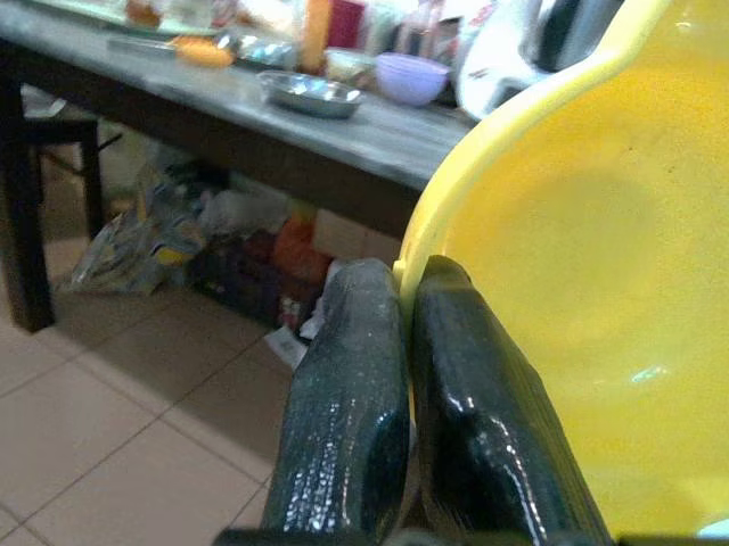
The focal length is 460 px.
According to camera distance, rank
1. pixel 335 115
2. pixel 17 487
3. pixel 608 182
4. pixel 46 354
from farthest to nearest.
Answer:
pixel 46 354
pixel 17 487
pixel 335 115
pixel 608 182

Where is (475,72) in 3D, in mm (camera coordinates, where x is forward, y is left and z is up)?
(854, -206, 362)

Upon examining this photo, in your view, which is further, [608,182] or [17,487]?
[17,487]

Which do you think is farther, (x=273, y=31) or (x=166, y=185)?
(x=166, y=185)

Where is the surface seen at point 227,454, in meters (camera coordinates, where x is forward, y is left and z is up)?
(0.956, 0.284, -0.389)

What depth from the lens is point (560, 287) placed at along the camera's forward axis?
13.5cm

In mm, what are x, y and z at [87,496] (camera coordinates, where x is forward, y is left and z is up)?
(830, 499, -414)

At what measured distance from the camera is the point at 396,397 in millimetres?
58

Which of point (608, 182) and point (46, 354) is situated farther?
point (46, 354)

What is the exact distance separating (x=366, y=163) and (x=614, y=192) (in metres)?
0.41

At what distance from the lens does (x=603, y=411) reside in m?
0.15

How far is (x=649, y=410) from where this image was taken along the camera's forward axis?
0.15 meters

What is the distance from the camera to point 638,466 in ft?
0.48

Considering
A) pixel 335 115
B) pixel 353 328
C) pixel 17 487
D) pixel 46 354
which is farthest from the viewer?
pixel 46 354

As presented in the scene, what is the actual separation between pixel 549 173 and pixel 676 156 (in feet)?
0.12

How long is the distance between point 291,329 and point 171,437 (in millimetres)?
431

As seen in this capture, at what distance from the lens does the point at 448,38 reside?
1021 millimetres

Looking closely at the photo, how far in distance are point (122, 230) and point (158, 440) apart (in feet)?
1.92

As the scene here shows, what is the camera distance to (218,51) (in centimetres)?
77.6

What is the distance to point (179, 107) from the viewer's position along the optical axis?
2.086ft

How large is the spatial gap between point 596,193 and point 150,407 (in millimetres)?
1078

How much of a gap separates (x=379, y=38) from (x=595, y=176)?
1.12 meters

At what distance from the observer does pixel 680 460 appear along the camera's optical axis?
14.5 cm
